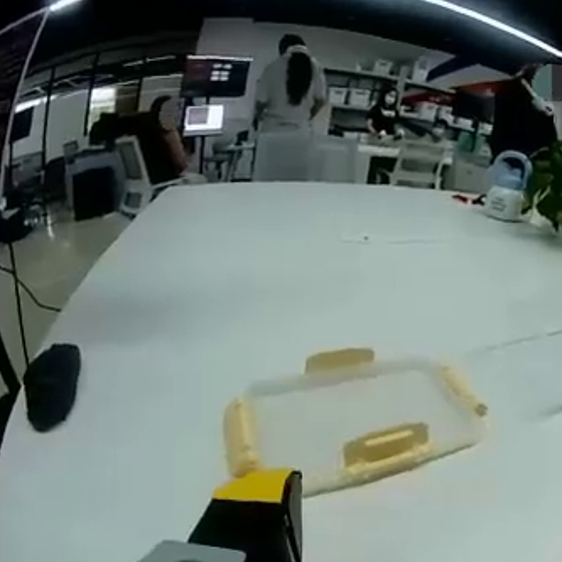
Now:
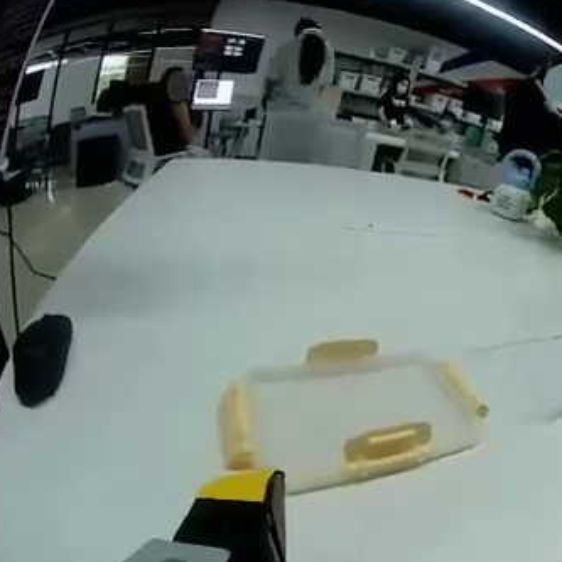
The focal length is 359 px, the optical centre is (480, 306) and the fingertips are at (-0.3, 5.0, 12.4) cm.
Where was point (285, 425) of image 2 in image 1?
[287, 434]
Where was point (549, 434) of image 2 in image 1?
[548, 430]
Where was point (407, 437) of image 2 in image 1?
[404, 438]
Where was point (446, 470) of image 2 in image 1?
[446, 468]
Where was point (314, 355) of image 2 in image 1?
[313, 365]
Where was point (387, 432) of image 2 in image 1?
[383, 434]
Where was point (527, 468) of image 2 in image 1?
[527, 463]
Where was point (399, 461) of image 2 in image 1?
[398, 462]
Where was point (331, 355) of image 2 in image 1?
[329, 364]
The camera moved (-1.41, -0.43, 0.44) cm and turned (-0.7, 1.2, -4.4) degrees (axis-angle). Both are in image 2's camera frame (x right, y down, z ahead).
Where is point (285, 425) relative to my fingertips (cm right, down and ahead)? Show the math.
In image 1: (287, 434)
Lens distortion: too large to triangulate
Depth ≈ 21.3 cm
Right of the camera ≈ -13.6 cm
Down from the camera ≈ 8.3 cm
Offset = (right, down, depth) - fingertips = (-13.6, 8.3, 21.3) - (-0.3, 5.0, 12.4) = (-13.3, 3.3, 8.9) cm
Would the fingertips close on that exact spot? no
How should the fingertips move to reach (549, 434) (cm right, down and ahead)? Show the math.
In image 1: (548, 430)
Lens distortion: small
With the camera's turn undone = (548, 430) rotated by (0.7, -1.2, 4.4) degrees = (531, 429)
Disparity in x = 531 - 549 = -18 px
Pixels from centre = 531 - 480 = 51 px
Depth = (focal length × move right - pixels from centre × move ahead) / disparity = (359 × (-1.41) - 51 × 0.44) / (-18) = (-506.19 - 22.44) / (-18) = -528.63 / (-18) = 29.4 cm
Right of the camera ≈ 5.9 cm
Down from the camera ≈ 11.1 cm
Offset = (right, down, depth) - fingertips = (5.9, 11.1, 29.4) - (-0.3, 5.0, 12.4) = (6.2, 6.1, 17.0) cm
Would the fingertips close on that exact spot? no
